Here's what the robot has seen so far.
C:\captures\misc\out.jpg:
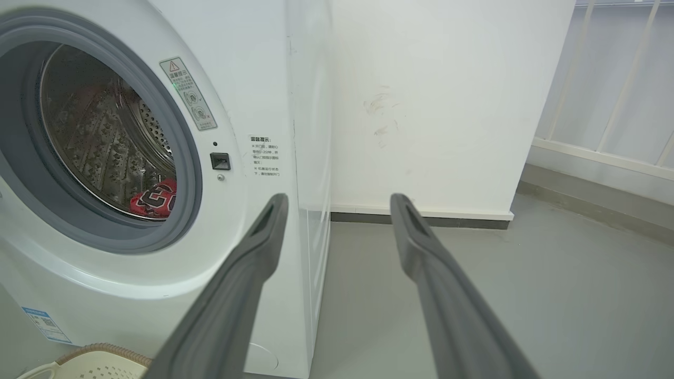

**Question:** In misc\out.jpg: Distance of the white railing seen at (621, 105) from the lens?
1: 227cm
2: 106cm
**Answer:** 2

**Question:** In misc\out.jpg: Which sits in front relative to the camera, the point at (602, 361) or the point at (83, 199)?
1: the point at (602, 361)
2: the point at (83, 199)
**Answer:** 2

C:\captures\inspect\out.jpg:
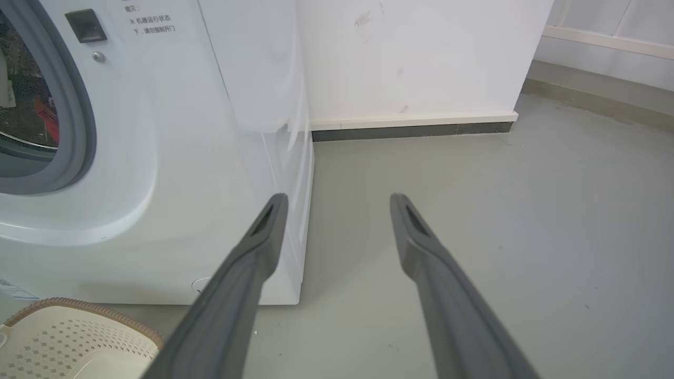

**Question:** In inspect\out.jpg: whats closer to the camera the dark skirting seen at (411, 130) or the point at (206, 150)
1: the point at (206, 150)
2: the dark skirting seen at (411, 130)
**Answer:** 1

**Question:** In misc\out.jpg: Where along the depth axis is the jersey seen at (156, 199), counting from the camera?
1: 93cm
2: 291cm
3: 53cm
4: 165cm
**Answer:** 3

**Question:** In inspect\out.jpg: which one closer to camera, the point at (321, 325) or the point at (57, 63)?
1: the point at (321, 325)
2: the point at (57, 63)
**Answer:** 2

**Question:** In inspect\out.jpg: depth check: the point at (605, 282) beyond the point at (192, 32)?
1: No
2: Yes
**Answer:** 2

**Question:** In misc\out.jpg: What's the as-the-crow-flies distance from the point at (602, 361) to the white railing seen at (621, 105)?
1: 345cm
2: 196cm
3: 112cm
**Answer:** 3

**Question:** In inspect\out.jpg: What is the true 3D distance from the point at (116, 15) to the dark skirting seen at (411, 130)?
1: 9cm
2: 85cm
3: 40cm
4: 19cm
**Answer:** 2

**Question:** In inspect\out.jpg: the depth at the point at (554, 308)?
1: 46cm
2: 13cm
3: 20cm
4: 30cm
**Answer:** 1

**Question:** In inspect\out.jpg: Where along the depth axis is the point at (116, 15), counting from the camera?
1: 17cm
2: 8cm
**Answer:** 1

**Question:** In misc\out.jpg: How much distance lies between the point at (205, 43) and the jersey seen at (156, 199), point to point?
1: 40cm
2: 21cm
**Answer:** 1

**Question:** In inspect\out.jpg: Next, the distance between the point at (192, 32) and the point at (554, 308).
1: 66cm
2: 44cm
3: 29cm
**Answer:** 1

